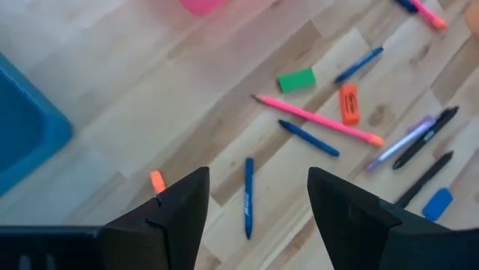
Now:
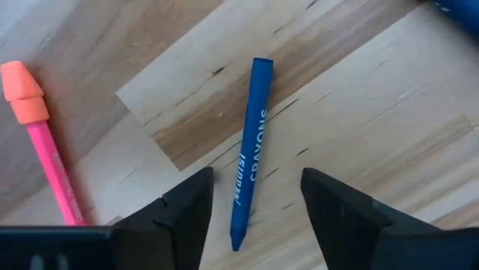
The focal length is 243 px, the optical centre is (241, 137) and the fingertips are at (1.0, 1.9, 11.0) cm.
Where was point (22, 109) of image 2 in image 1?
[158, 189]
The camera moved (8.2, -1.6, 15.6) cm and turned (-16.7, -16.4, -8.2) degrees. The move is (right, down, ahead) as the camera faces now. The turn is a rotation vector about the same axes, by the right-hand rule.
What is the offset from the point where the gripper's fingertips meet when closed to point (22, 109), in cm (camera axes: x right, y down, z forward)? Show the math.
Same point in image 1: (158, 189)
Lens distortion: small
Without the rotation = (158, 189) rotated by (16.7, 16.4, 8.2) degrees = (230, 110)
Parallax in x = 230 - 22 = 208 px
Pixels from centre = 230 - 241 = -11 px
Depth = (focal length * move right - pixels from centre * move ahead) / parallax = (243 * 8.2 - (-11) * 15.6) / 208 = (1992.6 - (-171.6)) / 208 = 2164.2 / 208 = 10.4 cm
Right of the camera = (x - centre x) * depth / focal length = (22 - 241) * 10.4 / 243 = -9.4 cm
Down from the camera = (y - centre y) * depth / focal length = (109 - 137) * 10.4 / 243 = -1.2 cm
Offset = (right, down, depth) - fingertips = (-9.4, -1.2, 10.4) - (1.0, 1.9, 11.0) = (-10.4, -3.1, -0.6) cm
Between the fingers? no
